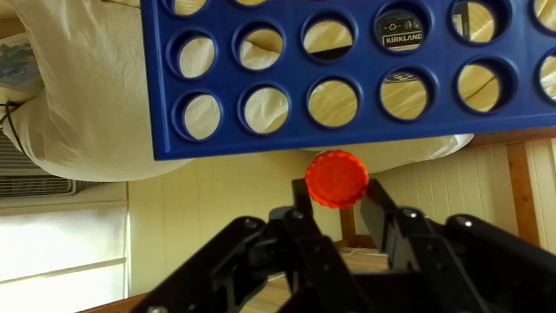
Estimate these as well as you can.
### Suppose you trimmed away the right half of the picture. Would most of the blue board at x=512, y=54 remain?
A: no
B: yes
A: no

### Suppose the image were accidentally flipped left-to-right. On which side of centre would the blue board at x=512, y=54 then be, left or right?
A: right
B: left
B: left

